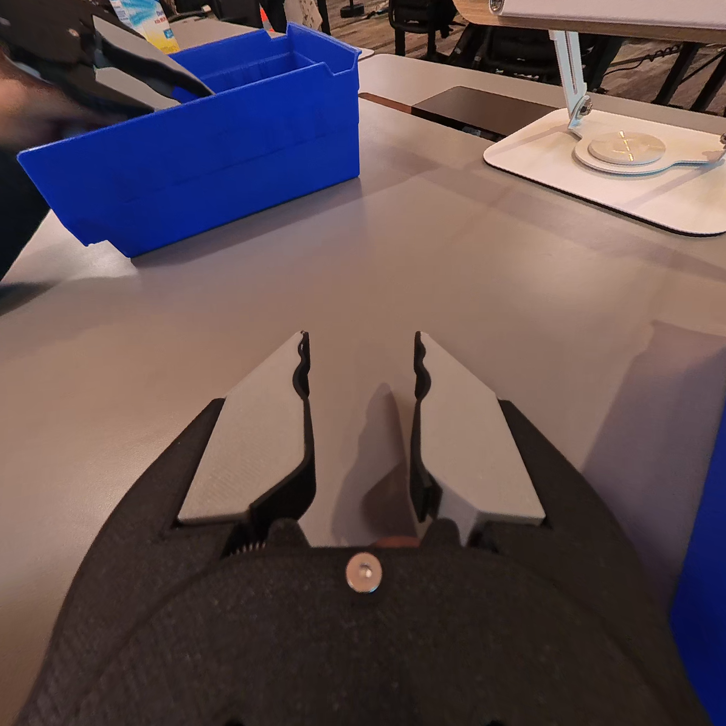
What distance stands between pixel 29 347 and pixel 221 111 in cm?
25.4

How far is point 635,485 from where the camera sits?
14.8 cm

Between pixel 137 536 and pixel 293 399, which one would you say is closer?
pixel 137 536

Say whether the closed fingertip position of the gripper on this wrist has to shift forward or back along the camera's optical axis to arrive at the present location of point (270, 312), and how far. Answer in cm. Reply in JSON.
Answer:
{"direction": "forward", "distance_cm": 9.3}

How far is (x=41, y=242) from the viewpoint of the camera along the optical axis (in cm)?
35.5

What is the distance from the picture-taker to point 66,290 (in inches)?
11.67

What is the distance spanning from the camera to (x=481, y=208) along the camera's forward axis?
0.944 ft

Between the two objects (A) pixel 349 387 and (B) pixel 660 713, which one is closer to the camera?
(B) pixel 660 713

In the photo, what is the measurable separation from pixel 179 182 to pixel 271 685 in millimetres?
350

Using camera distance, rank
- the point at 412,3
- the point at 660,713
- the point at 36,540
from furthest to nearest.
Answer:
the point at 412,3 > the point at 36,540 > the point at 660,713

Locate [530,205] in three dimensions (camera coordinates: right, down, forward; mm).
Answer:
(155, -146, 282)

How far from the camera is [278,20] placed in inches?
124.50

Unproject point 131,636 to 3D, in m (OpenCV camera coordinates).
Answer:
(-0.033, 0.038, 0.043)

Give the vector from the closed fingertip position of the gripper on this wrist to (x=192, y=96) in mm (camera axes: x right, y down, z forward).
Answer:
(-196, -291, 197)

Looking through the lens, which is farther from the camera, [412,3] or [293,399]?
[412,3]

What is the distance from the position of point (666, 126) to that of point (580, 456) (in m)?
0.397

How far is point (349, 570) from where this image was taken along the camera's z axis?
5.0 centimetres

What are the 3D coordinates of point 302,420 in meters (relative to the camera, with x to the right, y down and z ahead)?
(-0.017, 0.016, 0.085)

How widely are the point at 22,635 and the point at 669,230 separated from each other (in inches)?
18.77

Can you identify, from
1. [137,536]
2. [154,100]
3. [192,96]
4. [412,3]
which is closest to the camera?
[137,536]

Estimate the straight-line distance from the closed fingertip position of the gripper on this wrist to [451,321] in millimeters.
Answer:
92

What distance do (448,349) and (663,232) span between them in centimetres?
20.7

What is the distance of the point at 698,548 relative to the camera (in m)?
0.126

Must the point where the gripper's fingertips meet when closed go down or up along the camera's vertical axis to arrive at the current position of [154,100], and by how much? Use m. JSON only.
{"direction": "up", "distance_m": 0.222}

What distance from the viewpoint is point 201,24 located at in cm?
108.8

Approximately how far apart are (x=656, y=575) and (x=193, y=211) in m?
0.416

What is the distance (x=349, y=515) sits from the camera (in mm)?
156
